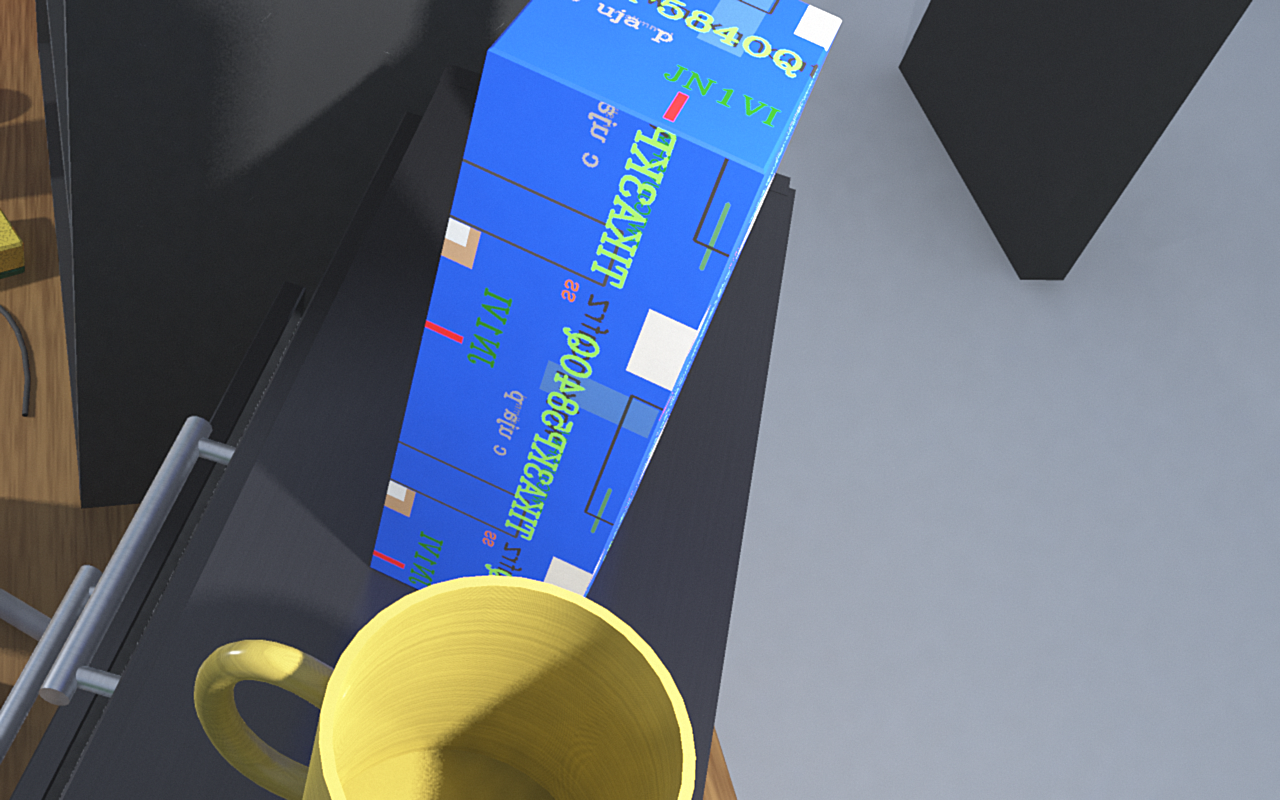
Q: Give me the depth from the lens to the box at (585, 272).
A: The camera is separated from the box at (585, 272) by 35.5 cm.
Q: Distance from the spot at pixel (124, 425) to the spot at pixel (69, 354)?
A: Going straight from the spot at pixel (69, 354) to the spot at pixel (124, 425) covers 14.2 cm.
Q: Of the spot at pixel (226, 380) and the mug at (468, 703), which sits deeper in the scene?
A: Comparing how far the spot at pixel (226, 380) and the mug at (468, 703) are from the camera, the farther is the spot at pixel (226, 380).
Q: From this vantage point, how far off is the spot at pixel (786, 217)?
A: Relative to the camera, the spot at pixel (786, 217) sits at a depth of 65.5 cm.
